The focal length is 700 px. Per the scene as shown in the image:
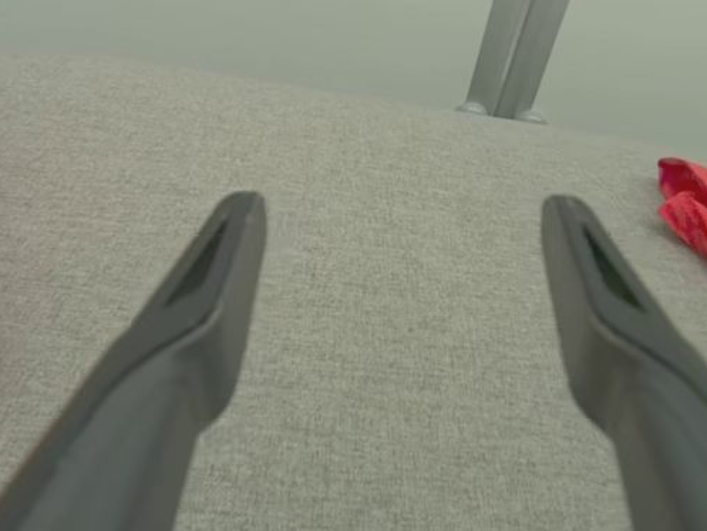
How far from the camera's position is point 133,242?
0.282m

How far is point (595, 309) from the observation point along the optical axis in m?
0.080

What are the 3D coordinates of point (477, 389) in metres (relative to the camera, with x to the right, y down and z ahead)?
(0.045, 0.043, 0.249)

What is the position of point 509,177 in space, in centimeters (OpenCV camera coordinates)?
(8.6, -4.8, 36.9)

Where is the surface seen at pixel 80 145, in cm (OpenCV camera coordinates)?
(-12.9, -5.8, 33.3)

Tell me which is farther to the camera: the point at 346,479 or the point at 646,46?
the point at 646,46

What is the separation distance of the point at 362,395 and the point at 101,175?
0.161 meters

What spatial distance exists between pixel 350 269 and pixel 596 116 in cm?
57.3

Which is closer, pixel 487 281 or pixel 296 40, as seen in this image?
pixel 487 281

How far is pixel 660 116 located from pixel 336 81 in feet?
1.211

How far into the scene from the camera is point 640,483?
0.072m

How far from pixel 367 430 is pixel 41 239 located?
0.485 ft

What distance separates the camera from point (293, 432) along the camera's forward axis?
227mm

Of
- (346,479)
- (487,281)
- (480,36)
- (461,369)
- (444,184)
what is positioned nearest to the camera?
(346,479)

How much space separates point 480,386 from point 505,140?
0.661ft

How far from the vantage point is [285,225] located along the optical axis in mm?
304

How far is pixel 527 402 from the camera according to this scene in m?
0.248

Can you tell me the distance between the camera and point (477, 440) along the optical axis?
9.17 inches

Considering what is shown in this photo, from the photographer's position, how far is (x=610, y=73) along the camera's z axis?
727mm

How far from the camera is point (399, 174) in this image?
352 mm

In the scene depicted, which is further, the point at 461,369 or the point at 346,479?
the point at 461,369

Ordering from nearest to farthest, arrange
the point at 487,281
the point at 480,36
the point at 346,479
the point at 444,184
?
the point at 346,479 → the point at 487,281 → the point at 444,184 → the point at 480,36

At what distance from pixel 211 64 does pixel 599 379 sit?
2.316 ft
